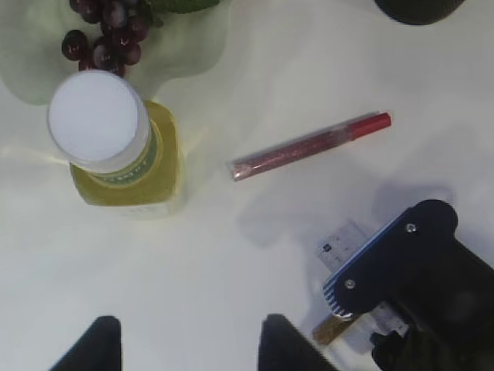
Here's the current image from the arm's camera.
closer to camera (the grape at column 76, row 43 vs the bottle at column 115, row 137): bottle
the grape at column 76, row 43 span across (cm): 1.9
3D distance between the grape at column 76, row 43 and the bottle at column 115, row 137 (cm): 21.5
